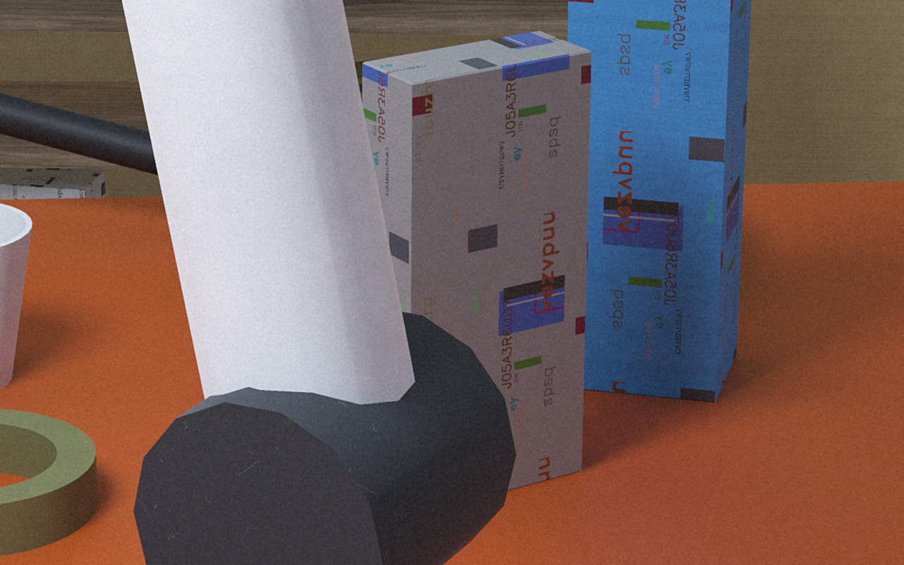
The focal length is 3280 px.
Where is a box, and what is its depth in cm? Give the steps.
Location: (494, 219)
Opposite edges: (470, 43), (547, 479)
Apparent span = sqrt((547 - 470)**2 + (479 - 43)**2) = 443 px
Physical span ~ 20.2 cm
Depth = focal length * physical span / apparent span = 3280 * 20.2 / 443 = 149.6 cm
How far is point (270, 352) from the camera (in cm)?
101.7
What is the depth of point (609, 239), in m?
1.545
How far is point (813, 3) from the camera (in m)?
4.118
